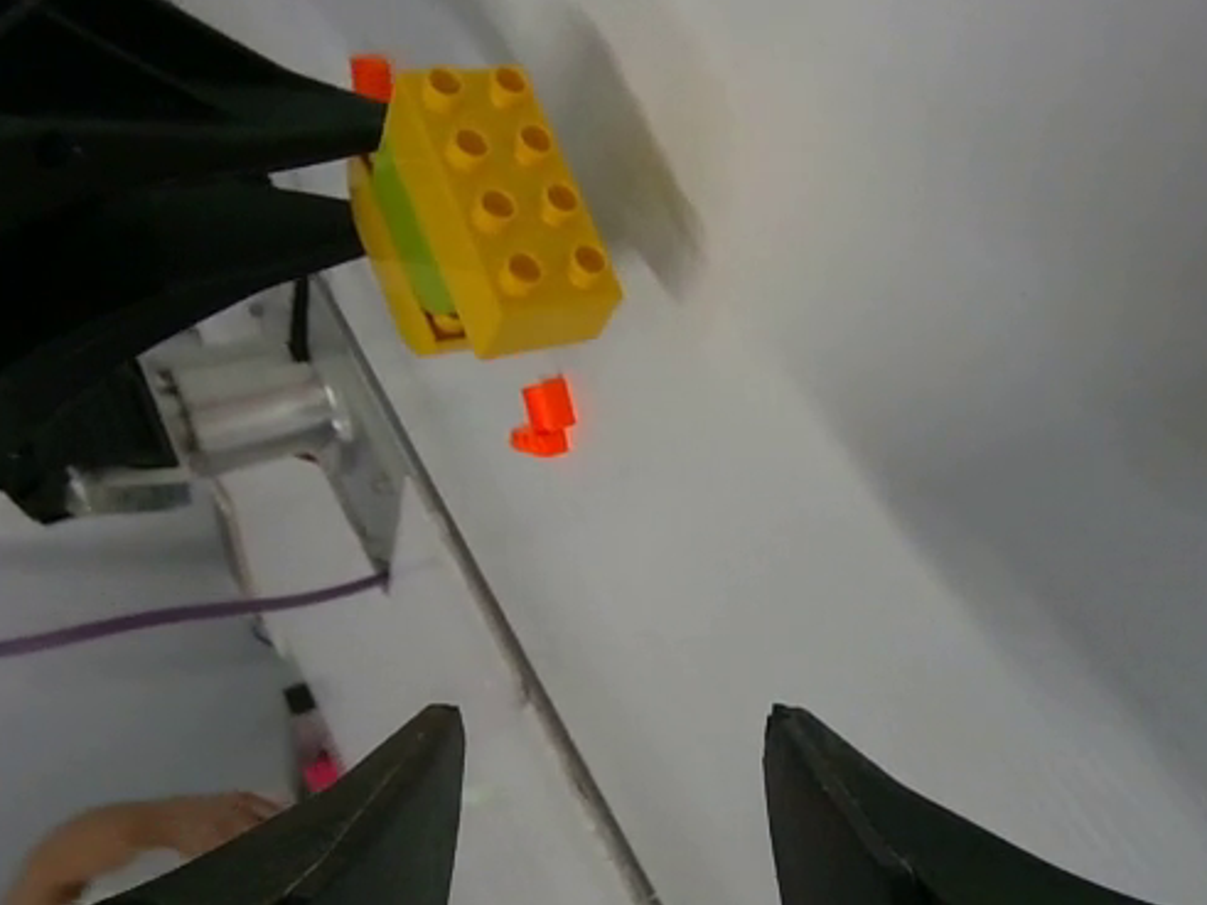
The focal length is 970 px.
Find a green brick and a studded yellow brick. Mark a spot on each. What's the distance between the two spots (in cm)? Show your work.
Green brick: pixel (397, 207), depth: about 23.2 cm
Studded yellow brick: pixel (468, 134), depth: about 20.8 cm
Offset across the image: about 2.2 cm
Depth offset = 23.2 - 20.8 = 2.4 cm
Total distance = sqrt(offset across the image^2 + depth offset^2) = sqrt(2.2^2 + 2.4^2) = 3.3 cm
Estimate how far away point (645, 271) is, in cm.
25.5
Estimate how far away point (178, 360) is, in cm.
48.5
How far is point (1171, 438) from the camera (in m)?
0.150
